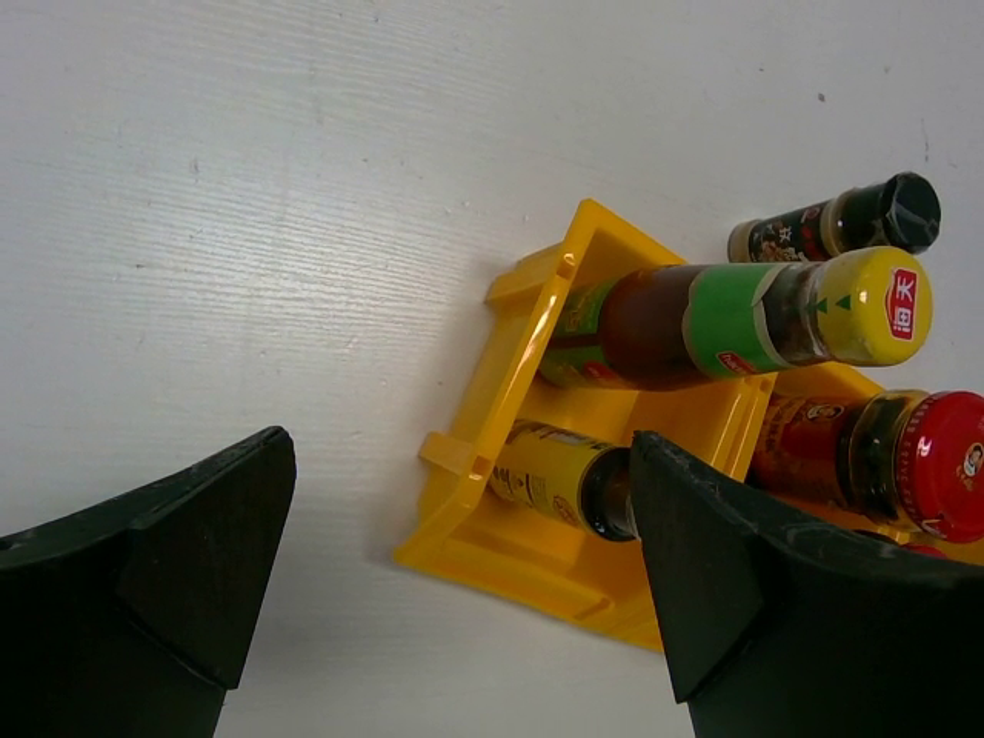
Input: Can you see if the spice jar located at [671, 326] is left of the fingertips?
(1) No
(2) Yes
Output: (1) No
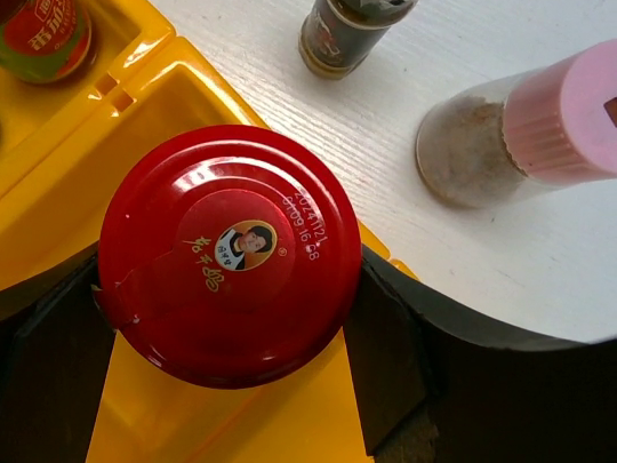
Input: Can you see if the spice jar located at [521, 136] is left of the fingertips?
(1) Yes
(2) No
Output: (2) No
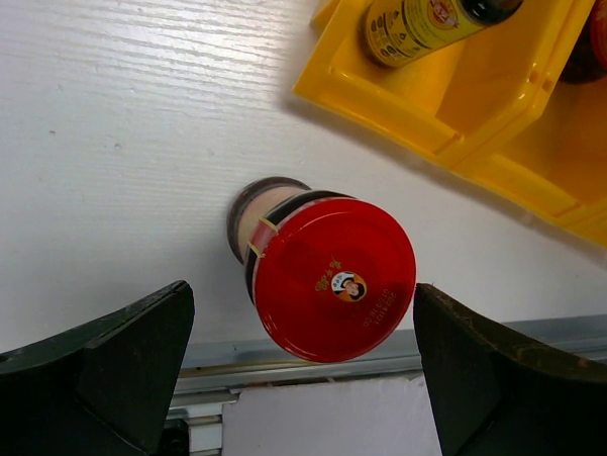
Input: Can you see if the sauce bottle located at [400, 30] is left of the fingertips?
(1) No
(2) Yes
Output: (1) No
